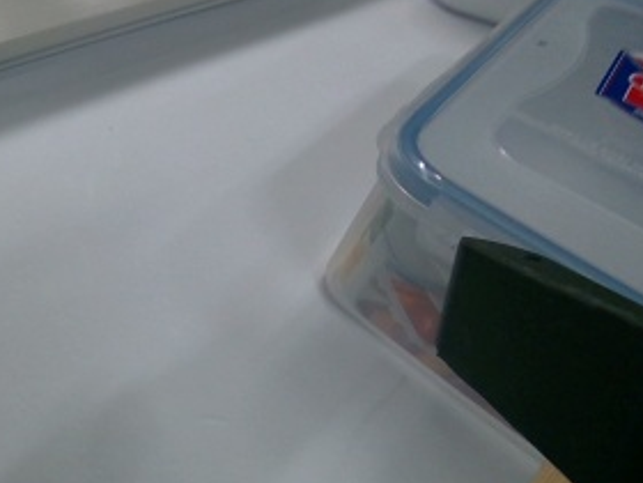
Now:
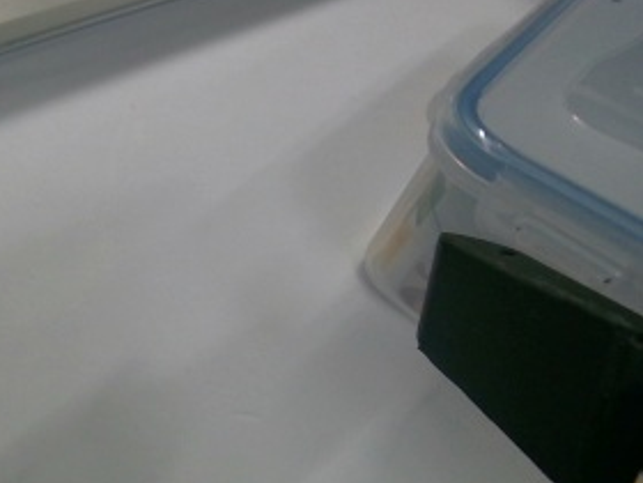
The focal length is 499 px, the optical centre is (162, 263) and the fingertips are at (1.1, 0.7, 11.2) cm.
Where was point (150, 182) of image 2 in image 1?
[126, 200]
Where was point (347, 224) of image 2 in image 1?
[309, 241]
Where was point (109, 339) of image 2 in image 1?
[85, 348]
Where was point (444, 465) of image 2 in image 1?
[401, 463]
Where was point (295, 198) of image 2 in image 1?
[261, 217]
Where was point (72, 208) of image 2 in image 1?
[53, 224]
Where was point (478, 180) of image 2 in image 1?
[419, 205]
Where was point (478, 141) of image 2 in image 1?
[418, 171]
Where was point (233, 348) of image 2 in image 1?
[203, 357]
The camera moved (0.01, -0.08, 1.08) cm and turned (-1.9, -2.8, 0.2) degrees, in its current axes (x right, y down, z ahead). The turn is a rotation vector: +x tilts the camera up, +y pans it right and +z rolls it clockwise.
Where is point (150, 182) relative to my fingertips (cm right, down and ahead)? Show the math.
In image 1: (126, 200)
Lens distortion: small
With the camera's turn undone = (126, 200) rotated by (1.9, 2.8, -0.2) degrees = (150, 183)
Disparity in y = 183 - 182 = 1 px, too small to triangulate
Depth ≈ 18.6 cm
Right of the camera = (x - centre x) × depth / focal length = (150 - 162) × 18.6 / 499 = -0.4 cm
Down from the camera = (y - centre y) × depth / focal length = (182 - 263) × 18.6 / 499 = -3.0 cm
From the fingertips = (right, down, depth) - fingertips = (-0.4, -3.0, 18.6) - (1.1, 0.7, 11.2) = (-1.5, -3.7, 7.4) cm
Between the fingers? no
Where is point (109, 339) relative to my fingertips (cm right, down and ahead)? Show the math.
In image 1: (85, 348)
Lens distortion: small
With the camera's turn undone = (85, 348) rotated by (1.9, 2.8, -0.2) degrees = (110, 331)
Disparity in y = 331 - 339 = -8 px, too small to triangulate
Depth ≈ 14.7 cm
Right of the camera = (x - centre x) × depth / focal length = (109 - 162) × 14.7 / 499 = -1.6 cm
Down from the camera = (y - centre y) × depth / focal length = (339 - 263) × 14.7 / 499 = 2.2 cm
From the fingertips = (right, down, depth) - fingertips = (-1.6, 2.2, 14.7) - (1.1, 0.7, 11.2) = (-2.7, 1.5, 3.5) cm
Between the fingers? no
